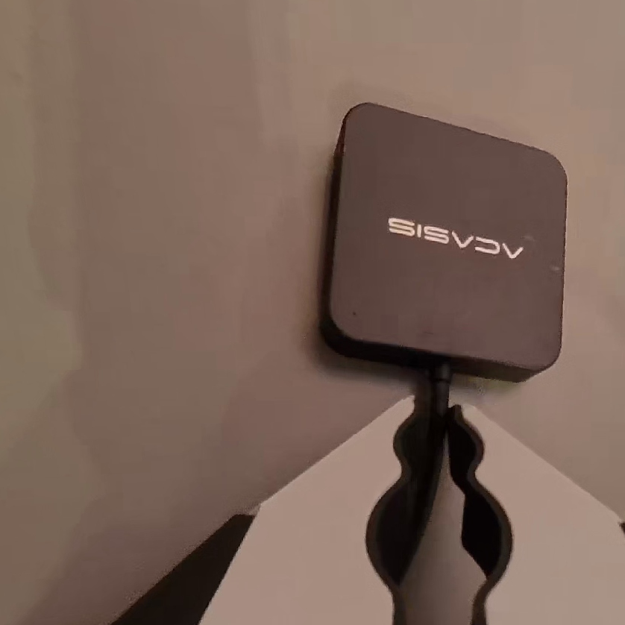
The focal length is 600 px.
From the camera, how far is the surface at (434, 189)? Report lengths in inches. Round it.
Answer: Its depth is about 6 inches.
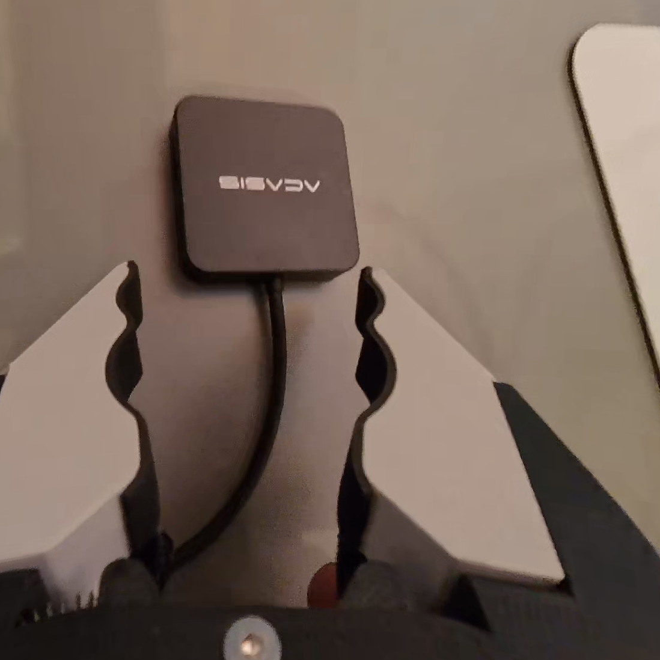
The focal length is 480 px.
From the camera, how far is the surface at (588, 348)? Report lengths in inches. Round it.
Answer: Its depth is about 9 inches.
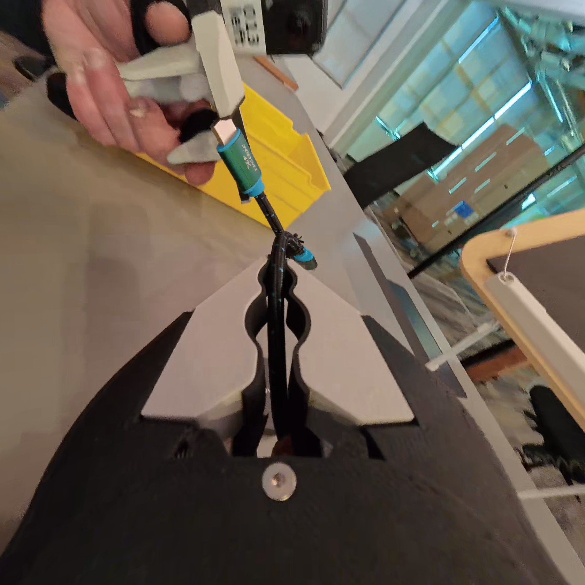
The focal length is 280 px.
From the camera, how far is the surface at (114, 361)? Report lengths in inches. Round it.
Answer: Its depth is about 7 inches.
